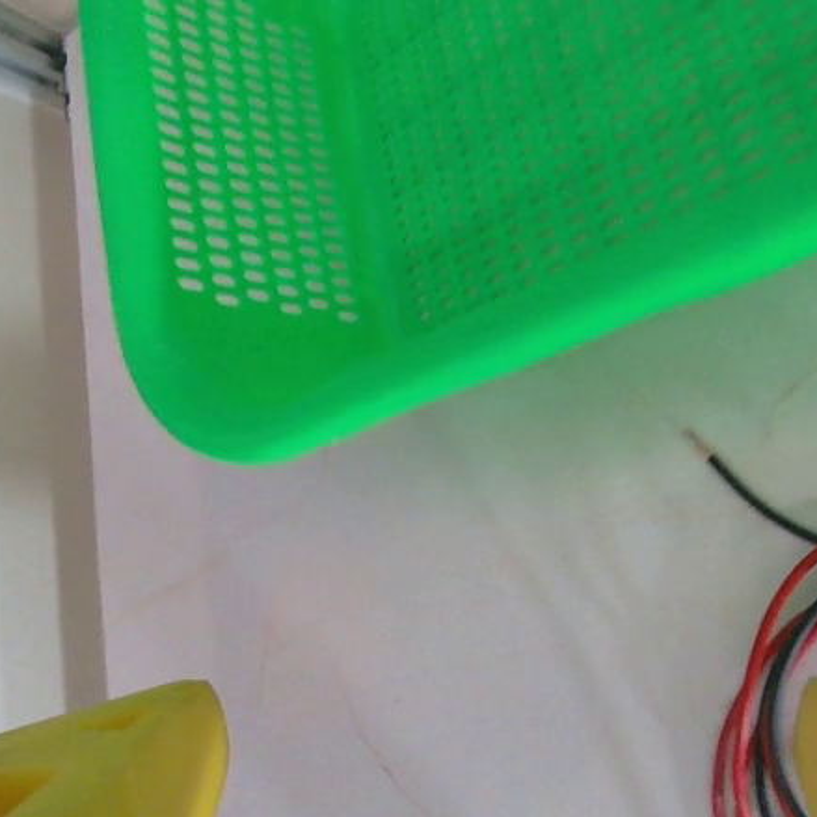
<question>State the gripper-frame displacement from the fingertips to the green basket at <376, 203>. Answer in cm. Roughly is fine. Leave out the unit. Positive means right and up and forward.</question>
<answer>(-5, 3, 24)</answer>
